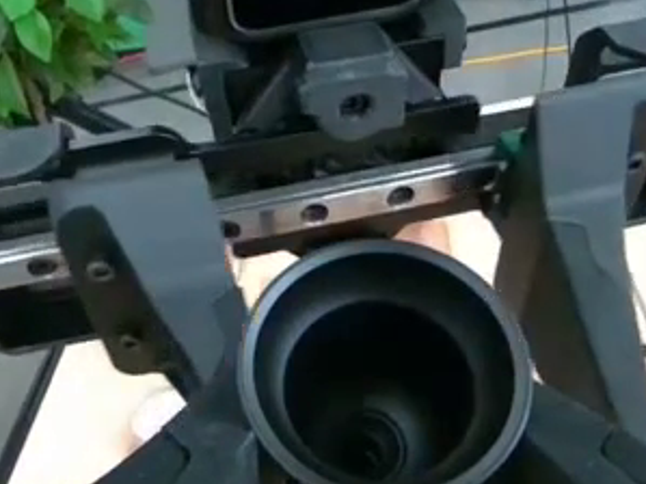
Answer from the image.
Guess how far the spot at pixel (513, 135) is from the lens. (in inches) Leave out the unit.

6.3

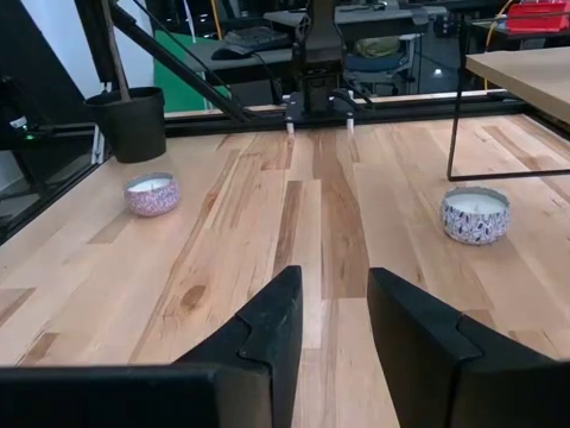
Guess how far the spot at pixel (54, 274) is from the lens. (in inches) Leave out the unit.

15.3

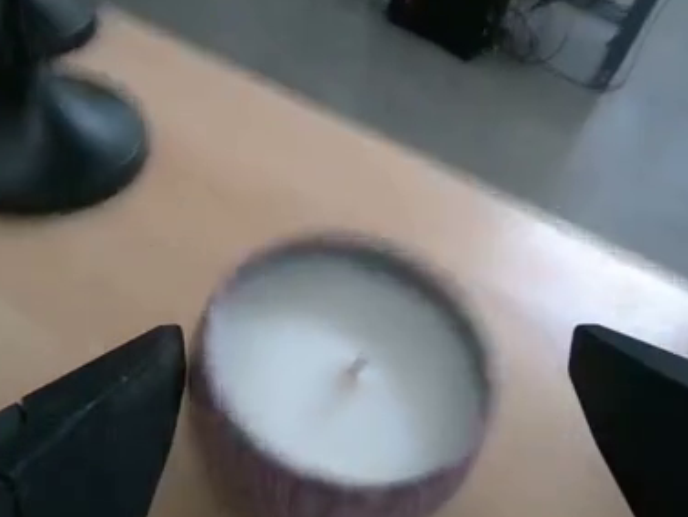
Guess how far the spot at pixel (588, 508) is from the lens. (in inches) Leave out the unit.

5.7

